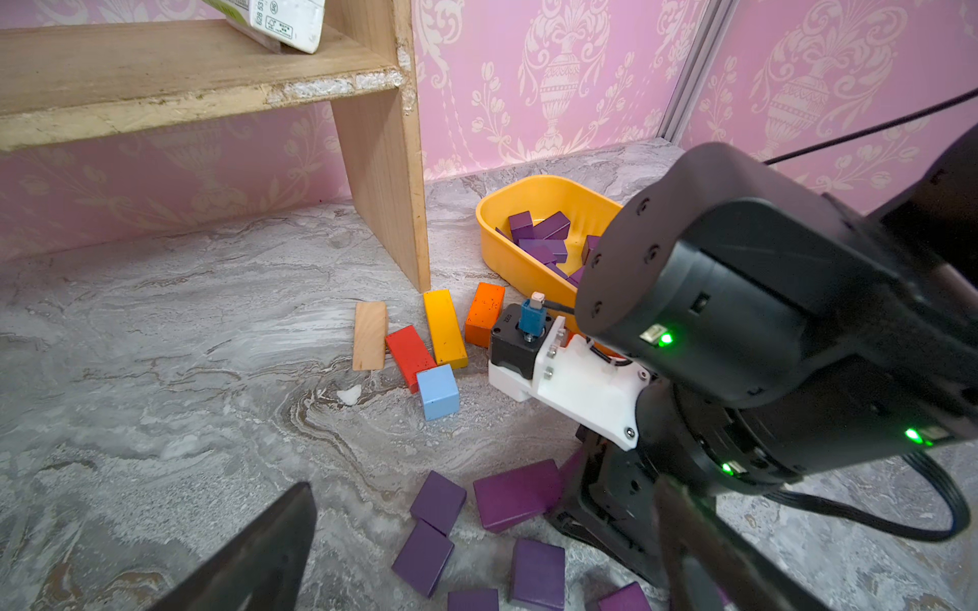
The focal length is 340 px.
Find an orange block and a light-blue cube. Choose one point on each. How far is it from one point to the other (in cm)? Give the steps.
Orange block: at (484, 314), depth ≈ 34.4 cm
Light-blue cube: at (438, 391), depth ≈ 28.5 cm
Gap in the image plane ≈ 6.8 cm
Depth gap = 34.4 - 28.5 = 5.9 cm
Distance = sqrt(gap in the image plane^2 + depth gap^2) = sqrt(6.8^2 + 5.9^2) = 9.0 cm
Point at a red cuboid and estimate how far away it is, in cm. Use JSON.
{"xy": [410, 354], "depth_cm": 32.5}
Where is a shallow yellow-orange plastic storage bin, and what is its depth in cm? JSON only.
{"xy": [508, 254], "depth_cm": 37.3}
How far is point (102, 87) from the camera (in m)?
0.187
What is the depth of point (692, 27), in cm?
65.5
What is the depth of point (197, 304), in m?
0.370
